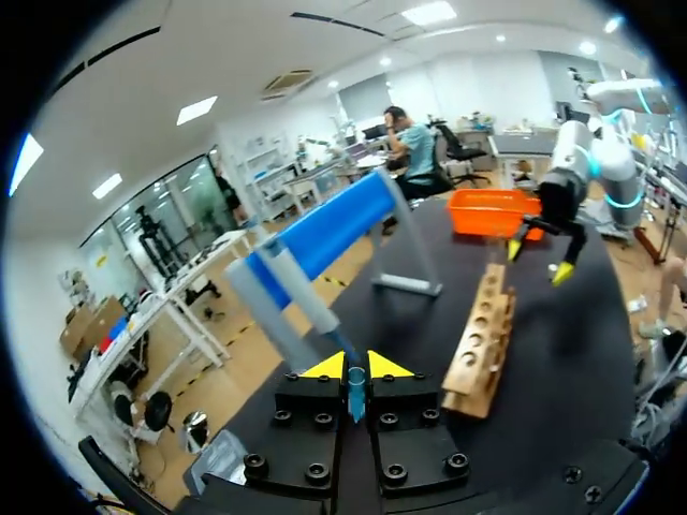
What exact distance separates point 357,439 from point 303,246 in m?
0.285

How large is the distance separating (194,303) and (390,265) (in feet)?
10.393

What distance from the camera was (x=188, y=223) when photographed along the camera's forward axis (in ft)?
13.971

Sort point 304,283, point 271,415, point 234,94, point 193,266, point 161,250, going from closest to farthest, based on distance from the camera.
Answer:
1. point 304,283
2. point 271,415
3. point 193,266
4. point 161,250
5. point 234,94

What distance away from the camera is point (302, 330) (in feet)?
5.322

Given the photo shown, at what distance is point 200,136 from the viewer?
352.8cm

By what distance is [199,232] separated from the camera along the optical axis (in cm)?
450.5

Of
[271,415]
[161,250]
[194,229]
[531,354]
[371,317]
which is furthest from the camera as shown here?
[194,229]

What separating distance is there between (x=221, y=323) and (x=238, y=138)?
369.5 centimetres

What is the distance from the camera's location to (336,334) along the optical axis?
0.828ft

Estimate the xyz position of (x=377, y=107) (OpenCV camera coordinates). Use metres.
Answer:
(0.560, -4.056, 4.687)

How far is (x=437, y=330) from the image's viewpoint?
38.7cm

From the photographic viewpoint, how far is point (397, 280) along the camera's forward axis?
20.33 inches

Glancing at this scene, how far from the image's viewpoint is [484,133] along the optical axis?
2784 millimetres

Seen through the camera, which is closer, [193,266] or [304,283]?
[304,283]

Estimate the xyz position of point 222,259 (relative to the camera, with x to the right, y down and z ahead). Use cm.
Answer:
(-243.3, -17.9, 370.0)

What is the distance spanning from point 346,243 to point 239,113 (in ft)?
16.723

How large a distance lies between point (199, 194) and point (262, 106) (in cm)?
253.2

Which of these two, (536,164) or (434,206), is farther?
(536,164)

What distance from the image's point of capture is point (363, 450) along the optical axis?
0.251 meters

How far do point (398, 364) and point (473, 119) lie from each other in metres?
4.187

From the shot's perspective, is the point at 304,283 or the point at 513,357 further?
the point at 513,357

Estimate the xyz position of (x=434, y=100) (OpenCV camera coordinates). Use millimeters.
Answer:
(1758, -3750, 3825)
